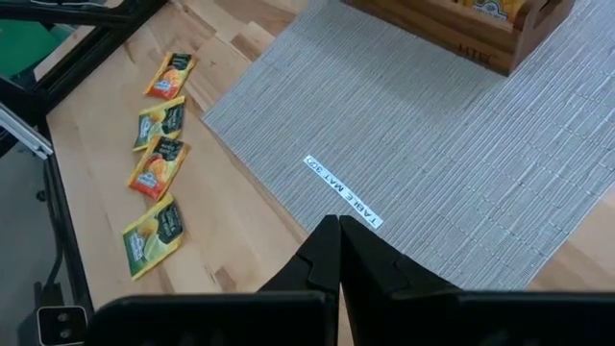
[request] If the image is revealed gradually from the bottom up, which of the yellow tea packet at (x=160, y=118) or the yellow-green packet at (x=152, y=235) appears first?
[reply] the yellow-green packet
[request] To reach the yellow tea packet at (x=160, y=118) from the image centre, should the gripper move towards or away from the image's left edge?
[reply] towards
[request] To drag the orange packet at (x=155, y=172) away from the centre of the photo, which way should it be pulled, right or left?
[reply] left
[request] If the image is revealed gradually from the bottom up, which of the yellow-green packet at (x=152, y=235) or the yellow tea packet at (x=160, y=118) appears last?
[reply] the yellow tea packet
